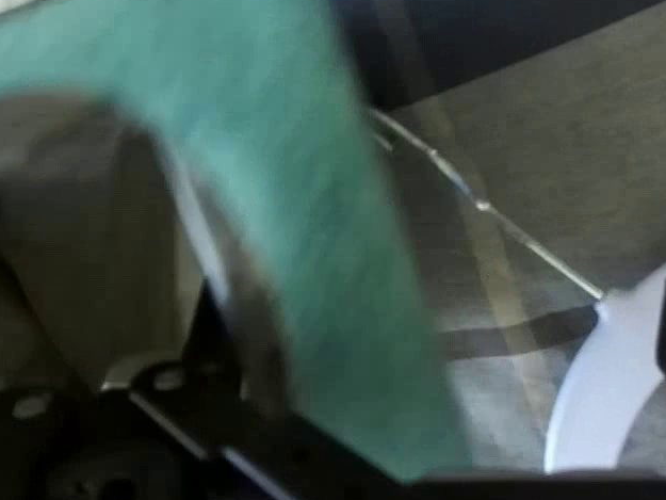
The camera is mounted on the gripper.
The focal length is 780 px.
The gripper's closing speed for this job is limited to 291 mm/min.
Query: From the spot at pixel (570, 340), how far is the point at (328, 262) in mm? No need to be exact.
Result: 115 mm
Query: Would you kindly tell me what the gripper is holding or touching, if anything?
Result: A blurry green, curved object is right by the gripper, but I can't tell for certain whether it is being held.
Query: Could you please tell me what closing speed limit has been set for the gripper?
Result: The gripper's closing speed is limited to 291 mm/min.
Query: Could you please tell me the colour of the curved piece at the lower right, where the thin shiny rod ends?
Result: White, with a pale lilac tint.
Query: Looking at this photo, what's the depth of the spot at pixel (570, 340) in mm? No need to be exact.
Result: 230 mm
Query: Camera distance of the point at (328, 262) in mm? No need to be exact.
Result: 142 mm
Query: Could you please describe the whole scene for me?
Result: A blurry green, curved object fills much of the middle and upper left of the view, with dark mechanical parts along the bottom. Behind it is a greyish fabric-like surface with darker and lighter bands. On the right, a thin shiny rod or wire leads to a pale, curved piece.
